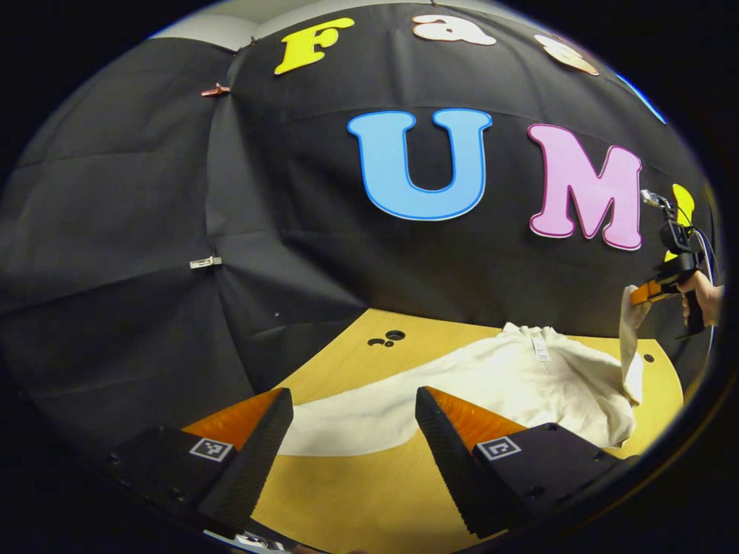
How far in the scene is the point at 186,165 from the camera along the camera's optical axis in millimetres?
492

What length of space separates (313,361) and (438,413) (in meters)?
0.48

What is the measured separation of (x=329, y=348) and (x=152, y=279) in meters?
0.51

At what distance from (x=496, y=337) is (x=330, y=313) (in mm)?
524

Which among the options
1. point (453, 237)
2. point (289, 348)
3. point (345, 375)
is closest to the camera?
point (345, 375)

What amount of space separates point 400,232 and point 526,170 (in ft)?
1.16

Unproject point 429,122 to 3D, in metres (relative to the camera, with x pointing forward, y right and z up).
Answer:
(0.439, 0.141, 0.391)

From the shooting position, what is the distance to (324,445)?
283 mm

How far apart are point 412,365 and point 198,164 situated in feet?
2.79

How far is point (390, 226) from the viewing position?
603 millimetres

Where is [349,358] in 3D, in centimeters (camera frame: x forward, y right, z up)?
(54.5, -4.4, -21.5)

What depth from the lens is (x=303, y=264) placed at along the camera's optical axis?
0.75m

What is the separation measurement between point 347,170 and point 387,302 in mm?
452

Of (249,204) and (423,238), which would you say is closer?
(423,238)

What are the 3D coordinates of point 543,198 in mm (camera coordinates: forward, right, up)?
(408, 375, 191)

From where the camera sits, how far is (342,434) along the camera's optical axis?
1.001 feet

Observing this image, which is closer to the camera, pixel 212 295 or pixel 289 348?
pixel 212 295

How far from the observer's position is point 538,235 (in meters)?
0.45

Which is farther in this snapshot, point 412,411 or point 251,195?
point 251,195

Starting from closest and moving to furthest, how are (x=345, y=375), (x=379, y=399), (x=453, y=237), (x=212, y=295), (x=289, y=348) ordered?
(x=379, y=399) → (x=345, y=375) → (x=453, y=237) → (x=212, y=295) → (x=289, y=348)

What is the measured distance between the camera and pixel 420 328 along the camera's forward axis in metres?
0.67

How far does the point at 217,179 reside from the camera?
1.921ft

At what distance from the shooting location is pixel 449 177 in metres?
0.48
